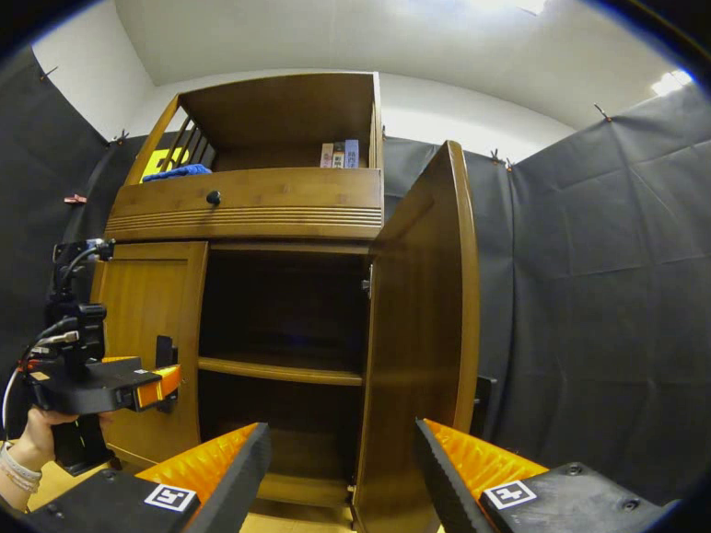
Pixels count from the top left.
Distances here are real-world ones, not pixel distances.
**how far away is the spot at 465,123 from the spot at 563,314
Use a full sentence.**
The 3D distance between the spot at 563,314 and the spot at 465,123 comes to 1288 millimetres.

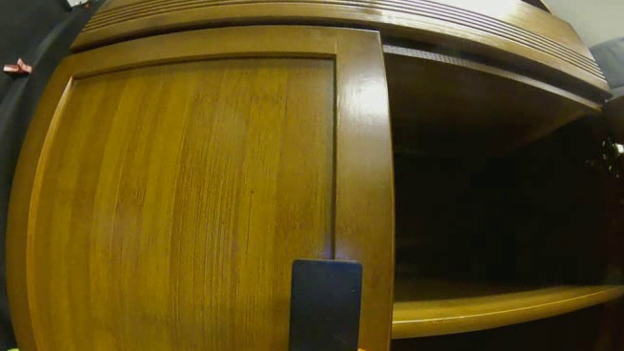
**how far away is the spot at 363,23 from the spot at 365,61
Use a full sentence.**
The 3D distance between the spot at 365,61 and the spot at 363,23 comes to 52 millimetres.

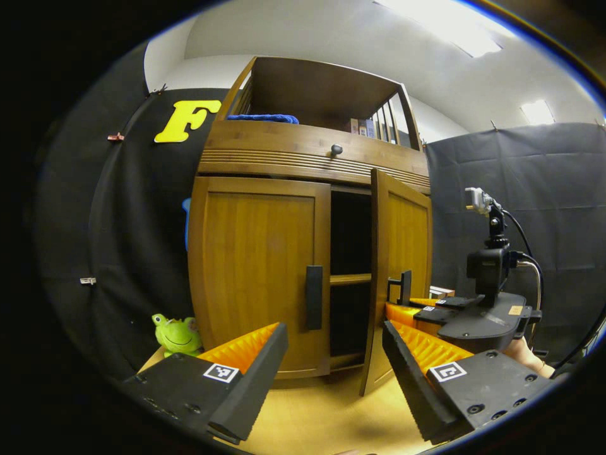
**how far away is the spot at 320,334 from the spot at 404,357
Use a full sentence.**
The 3D distance between the spot at 404,357 and the spot at 320,334 comes to 373 millimetres.

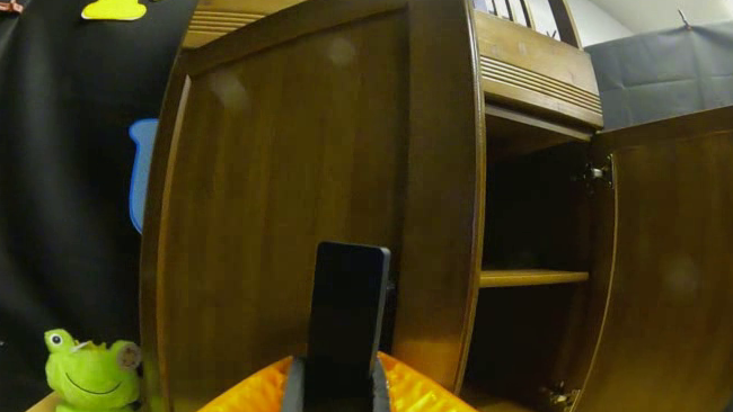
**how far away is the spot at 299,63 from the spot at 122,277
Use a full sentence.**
The 3D distance between the spot at 122,277 and the spot at 299,63 comes to 720 millimetres.

